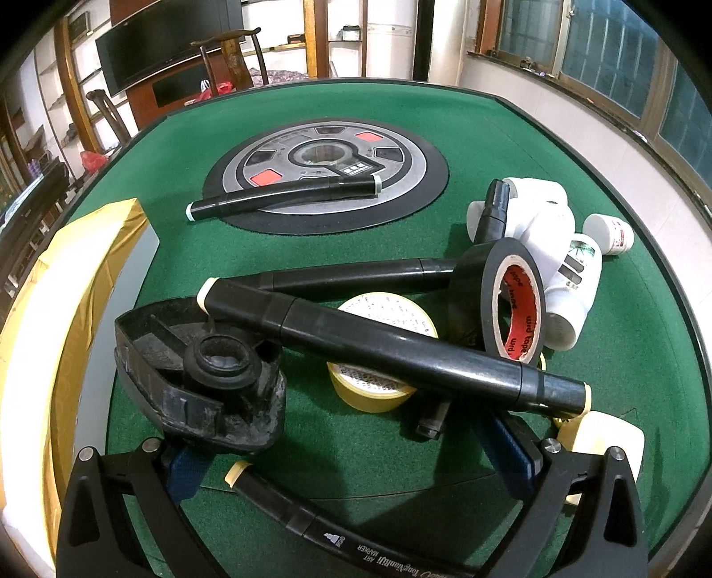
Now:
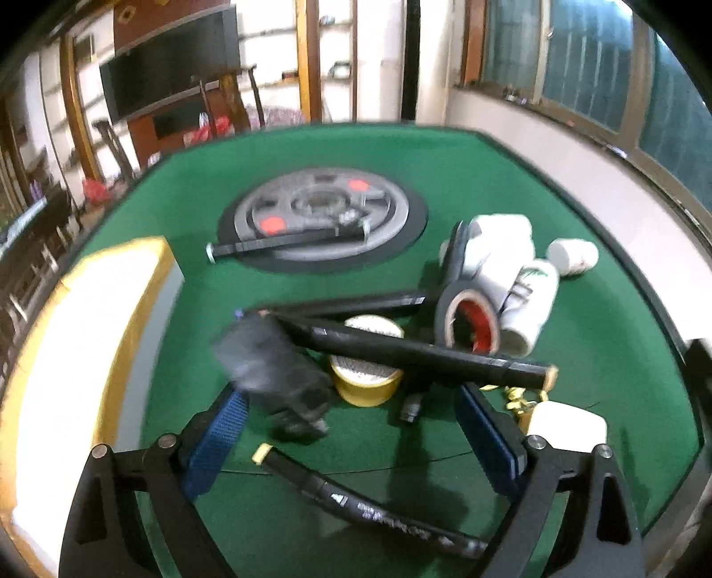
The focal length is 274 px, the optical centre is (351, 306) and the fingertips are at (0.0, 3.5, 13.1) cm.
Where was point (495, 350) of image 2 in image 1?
[538, 339]
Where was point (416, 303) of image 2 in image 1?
[443, 273]
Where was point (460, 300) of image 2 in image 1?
[508, 266]
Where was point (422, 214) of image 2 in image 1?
[443, 170]
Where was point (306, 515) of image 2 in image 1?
[294, 548]
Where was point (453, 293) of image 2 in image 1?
[501, 255]
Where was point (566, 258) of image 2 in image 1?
[606, 234]
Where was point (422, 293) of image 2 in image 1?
[449, 261]
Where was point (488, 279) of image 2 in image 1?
[535, 246]
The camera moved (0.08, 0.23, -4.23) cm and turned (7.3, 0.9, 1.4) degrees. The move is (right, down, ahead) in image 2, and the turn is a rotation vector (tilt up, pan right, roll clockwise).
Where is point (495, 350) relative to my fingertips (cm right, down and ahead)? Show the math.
In image 1: (538, 339)
Lens distortion: too large to triangulate
Estimated depth ~ 14.4 cm
Right of the camera ~ 8.5 cm
Down from the camera ~ 2.6 cm
From the fingertips = (right, down, depth) - fingertips = (8.5, 2.6, 14.4) - (0.0, 3.5, 13.1) = (8.5, -0.9, 1.3) cm
Between the fingers? no
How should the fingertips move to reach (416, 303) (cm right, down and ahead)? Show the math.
In image 1: (443, 273)
Lens distortion: too large to triangulate
Estimated depth ~ 17.1 cm
Right of the camera = (x - centre x) * depth / focal length = (416 - 351) * 17.1 / 274 = 4.1 cm
Down from the camera = (y - centre y) * depth / focal length = (303 - 306) * 17.1 / 274 = -0.2 cm
From the fingertips = (right, down, depth) - fingertips = (4.1, -0.2, 17.1) - (0.0, 3.5, 13.1) = (4.1, -3.7, 4.0) cm
Between the fingers? no
